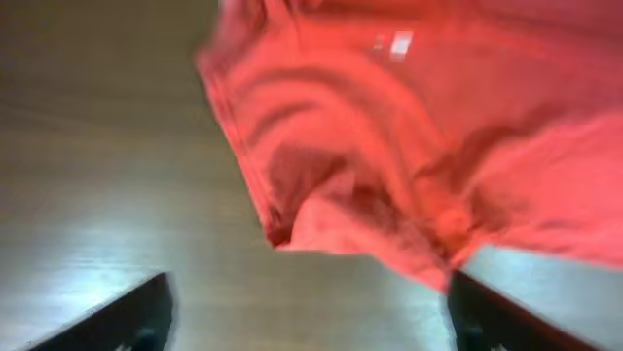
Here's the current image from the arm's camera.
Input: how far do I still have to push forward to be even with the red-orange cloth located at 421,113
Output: Roughly 23.2 centimeters
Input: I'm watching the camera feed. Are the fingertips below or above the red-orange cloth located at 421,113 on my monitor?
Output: Below
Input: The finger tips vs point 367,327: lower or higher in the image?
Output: Higher
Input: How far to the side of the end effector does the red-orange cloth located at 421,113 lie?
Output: Right: 10.5 centimeters
